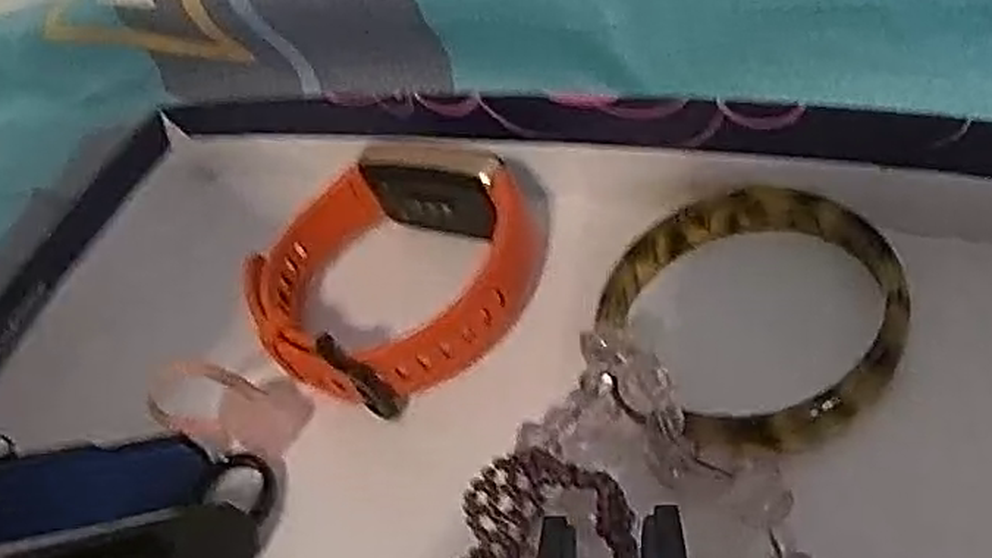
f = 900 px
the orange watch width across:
6.4 cm
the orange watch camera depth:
20.2 cm
